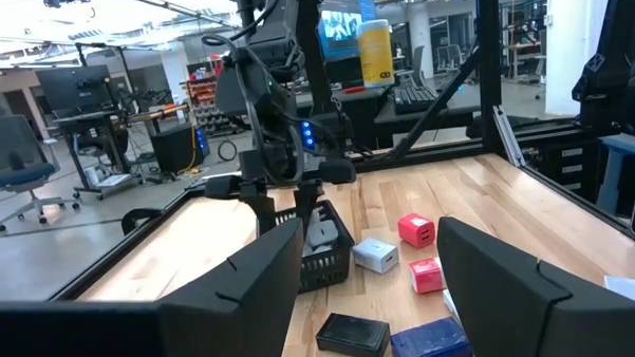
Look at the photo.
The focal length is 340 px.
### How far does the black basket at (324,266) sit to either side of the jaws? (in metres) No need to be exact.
0.03 metres to the left

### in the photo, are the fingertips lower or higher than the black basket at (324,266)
higher

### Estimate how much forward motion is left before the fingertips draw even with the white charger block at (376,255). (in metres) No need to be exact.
0.26 metres

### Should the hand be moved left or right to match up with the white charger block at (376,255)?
right

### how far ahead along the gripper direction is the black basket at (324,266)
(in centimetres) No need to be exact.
23 centimetres

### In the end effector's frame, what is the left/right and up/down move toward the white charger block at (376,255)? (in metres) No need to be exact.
0.03 metres to the right and 0.18 metres down

